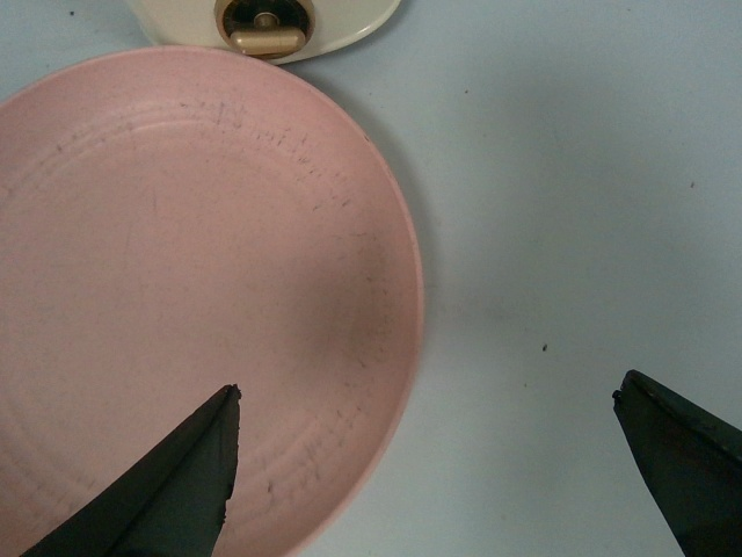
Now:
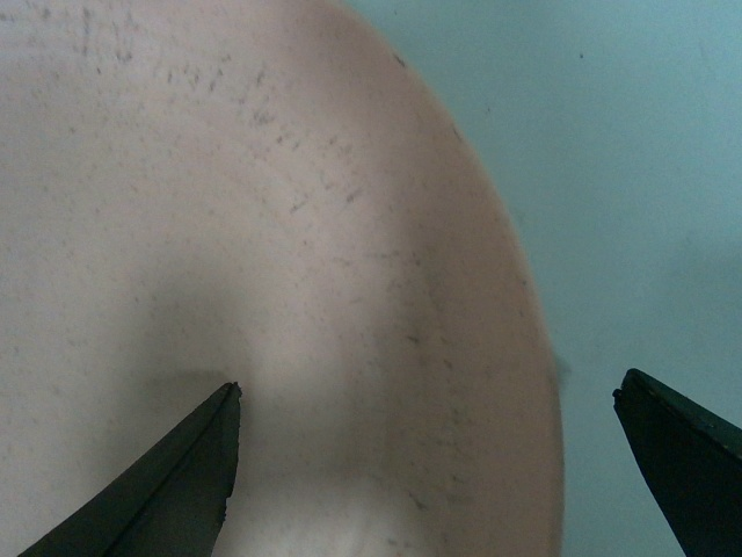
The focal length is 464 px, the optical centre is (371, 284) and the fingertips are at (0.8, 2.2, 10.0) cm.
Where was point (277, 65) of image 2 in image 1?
[313, 134]
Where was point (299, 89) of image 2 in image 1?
[322, 147]
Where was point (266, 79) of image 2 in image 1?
[306, 141]
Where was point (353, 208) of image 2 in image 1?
[345, 209]
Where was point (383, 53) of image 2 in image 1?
[359, 136]
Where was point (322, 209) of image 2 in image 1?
[330, 209]
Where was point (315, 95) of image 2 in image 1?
[330, 150]
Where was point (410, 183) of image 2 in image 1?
[373, 198]
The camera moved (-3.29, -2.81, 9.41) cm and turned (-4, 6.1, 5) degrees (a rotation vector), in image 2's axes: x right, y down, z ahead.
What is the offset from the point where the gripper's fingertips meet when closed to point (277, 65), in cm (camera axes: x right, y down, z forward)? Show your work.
In image 1: (313, 134)
Lens distortion: small
Without the rotation = (313, 134) rotated by (4, -6.1, -5) degrees = (245, 102)
Parallax in y = 102 − 65 = 37 px
Pixels from centre = 102 − 284 = -182 px
Depth = (focal length × move down − pixels from centre × move ahead) ÷ parallax = (464 × (-2.81) − (-182) × 9.41) ÷ 37 = (-1303.84 − (-1712.62)) ÷ 37 = 408.78 ÷ 37 = 11.0 cm
Right of the camera = (x − centre x) × depth ÷ focal length = (277 − 371) × 11.0 ÷ 464 = -2.2 cm
Down from the camera = (y − centre y) × depth ÷ focal length = (65 − 284) × 11.0 ÷ 464 = -5.2 cm
From the fingertips = (right, down, depth) − fingertips = (-2.2, -5.2, 11.0) − (0.8, 2.2, 10.0) = (-3.0, -7.4, 1.0) cm
Would the fingertips close on that exact spot? no
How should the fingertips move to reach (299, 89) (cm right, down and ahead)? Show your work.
In image 1: (322, 147)
Lens distortion: small
Without the rotation = (322, 147) rotated by (4, -6.1, -5) degrees = (256, 115)
Parallax in x = 256 − 299 = -43 px
Pixels from centre = 256 − 371 = -115 px
Depth = (focal length × move right − pixels from centre × move ahead) ÷ parallax = (464 × (-3.29) − (-115) × 9.41) ÷ (-43) = (-1526.56 − (-1082.15)) ÷ (-43) = -444.41 ÷ (-43) = 10.3 cm
Right of the camera = (x − centre x) × depth ÷ focal length = (299 − 371) × 10.3 ÷ 464 = -1.6 cm
Down from the camera = (y − centre y) × depth ÷ focal length = (89 − 284) × 10.3 ÷ 464 = -4.3 cm
From the fingertips = (right, down, depth) − fingertips = (-1.6, -4.3, 10.3) − (0.8, 2.2, 10.0) = (-2.4, -6.5, 0.3) cm
Would the fingertips close on that exact spot? no
